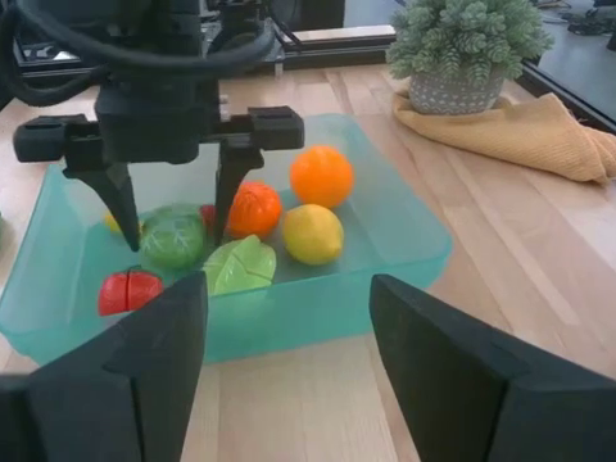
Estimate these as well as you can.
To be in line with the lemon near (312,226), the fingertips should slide 31 mm right.
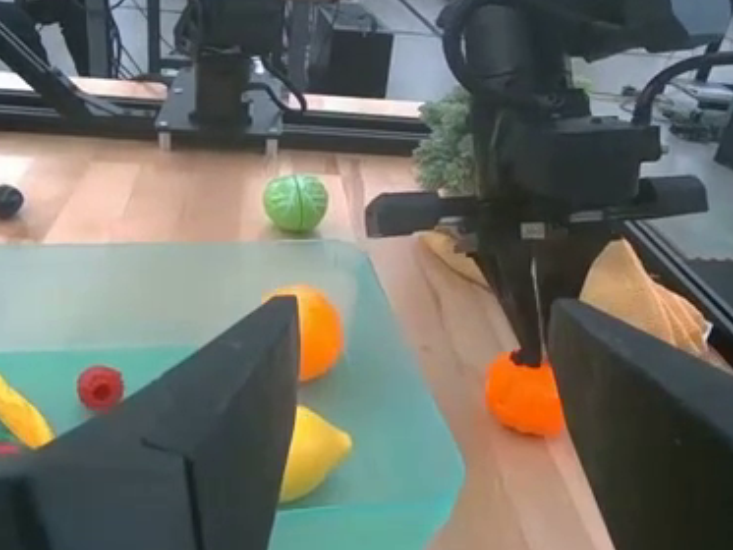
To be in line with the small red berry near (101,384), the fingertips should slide 142 mm left.
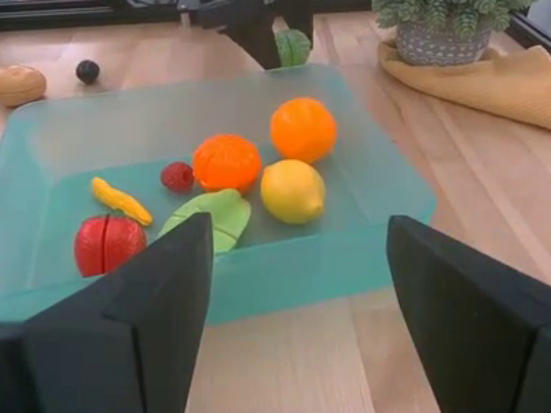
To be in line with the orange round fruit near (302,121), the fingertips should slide 24 mm right.
